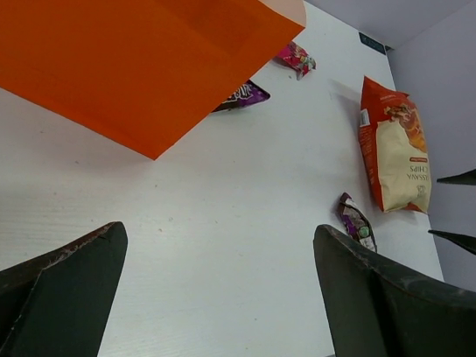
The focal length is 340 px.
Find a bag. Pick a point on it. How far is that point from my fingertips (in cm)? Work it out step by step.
Where the fingertips would meet: at (218, 231), depth ~ 14.9 cm
Bag: at (391, 134), depth ~ 64.8 cm
Forward = object depth - fingertip depth = 64.8 - 14.9 = 49.9 cm
Right of the fingertips ~ 31.1 cm
Down from the fingertips ~ -12.7 cm
Total distance = sqrt(forward**2 + right**2 + down**2) = sqrt(49.9**2 + 31.1**2 + (-12.7)**2) = 60.2 cm
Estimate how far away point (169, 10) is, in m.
0.233
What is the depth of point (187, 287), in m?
0.416
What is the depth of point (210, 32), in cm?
24.2
